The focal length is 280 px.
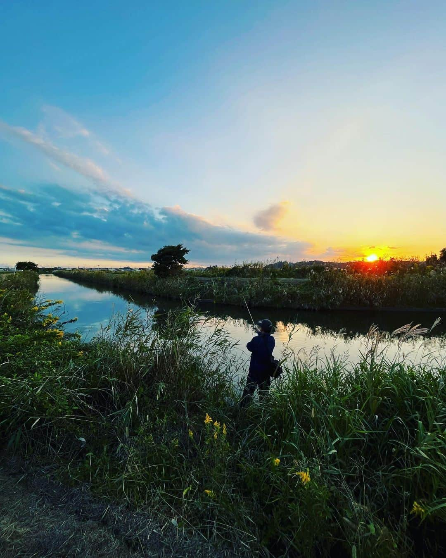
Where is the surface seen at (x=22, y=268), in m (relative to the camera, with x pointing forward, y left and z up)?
(61.47, 43.84, 2.30)

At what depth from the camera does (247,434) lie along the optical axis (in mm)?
3365

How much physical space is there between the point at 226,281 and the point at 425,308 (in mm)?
15128

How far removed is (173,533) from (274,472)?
3.18ft

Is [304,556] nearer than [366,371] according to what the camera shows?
Yes

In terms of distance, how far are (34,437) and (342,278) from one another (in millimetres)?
21836

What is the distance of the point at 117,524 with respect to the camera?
7.63 ft

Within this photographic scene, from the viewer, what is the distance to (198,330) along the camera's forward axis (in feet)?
17.9

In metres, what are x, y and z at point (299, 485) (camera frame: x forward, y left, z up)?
(2.32, -0.63, -1.70)

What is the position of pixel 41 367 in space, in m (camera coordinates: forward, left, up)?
(4.19, 2.71, -1.31)

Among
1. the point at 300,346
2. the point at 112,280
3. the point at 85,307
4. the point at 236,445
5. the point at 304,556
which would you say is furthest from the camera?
the point at 112,280

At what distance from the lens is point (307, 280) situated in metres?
24.7

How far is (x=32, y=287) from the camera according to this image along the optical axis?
28.3 meters

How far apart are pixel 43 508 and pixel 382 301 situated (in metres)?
21.6

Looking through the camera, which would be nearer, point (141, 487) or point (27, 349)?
point (141, 487)

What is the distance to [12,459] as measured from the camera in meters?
3.07

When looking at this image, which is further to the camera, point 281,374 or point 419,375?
point 281,374

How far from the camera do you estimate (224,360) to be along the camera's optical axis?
5.43 m

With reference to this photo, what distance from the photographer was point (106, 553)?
81.4 inches

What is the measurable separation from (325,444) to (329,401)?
590mm

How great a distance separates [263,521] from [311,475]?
60 centimetres

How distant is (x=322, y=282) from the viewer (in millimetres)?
21938

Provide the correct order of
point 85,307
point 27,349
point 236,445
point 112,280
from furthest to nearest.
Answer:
point 112,280 → point 85,307 → point 27,349 → point 236,445
